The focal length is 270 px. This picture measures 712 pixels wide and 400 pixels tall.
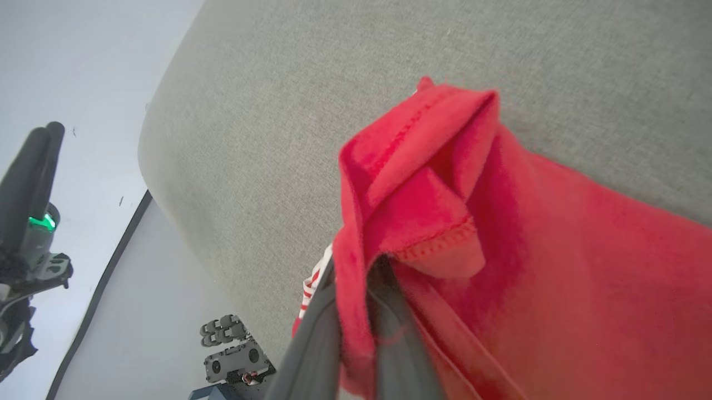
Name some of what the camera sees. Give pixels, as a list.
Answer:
- green light (38,222)
- garment (500,249)

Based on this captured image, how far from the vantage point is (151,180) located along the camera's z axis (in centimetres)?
37.7

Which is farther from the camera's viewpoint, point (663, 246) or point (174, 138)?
point (174, 138)

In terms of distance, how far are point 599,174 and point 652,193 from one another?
2.4 centimetres

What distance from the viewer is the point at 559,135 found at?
15.4 centimetres

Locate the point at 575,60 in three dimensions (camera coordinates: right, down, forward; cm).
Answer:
(13.2, -8.4, 15.9)

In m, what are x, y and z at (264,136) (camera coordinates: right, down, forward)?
(-0.088, -0.060, 0.261)

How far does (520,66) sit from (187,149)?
1.146ft

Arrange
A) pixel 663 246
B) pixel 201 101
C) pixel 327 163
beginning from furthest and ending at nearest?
1. pixel 201 101
2. pixel 327 163
3. pixel 663 246

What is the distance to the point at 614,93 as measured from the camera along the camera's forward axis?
0.482ft

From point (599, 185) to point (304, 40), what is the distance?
0.862 feet

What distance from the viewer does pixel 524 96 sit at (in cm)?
16.6

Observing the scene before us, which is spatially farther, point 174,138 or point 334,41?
point 174,138

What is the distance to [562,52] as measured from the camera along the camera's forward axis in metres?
0.163

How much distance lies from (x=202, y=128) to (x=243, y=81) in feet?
0.253

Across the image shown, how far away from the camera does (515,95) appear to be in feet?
0.552

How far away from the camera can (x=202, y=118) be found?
1.056 feet

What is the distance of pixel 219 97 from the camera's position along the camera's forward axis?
31.1cm
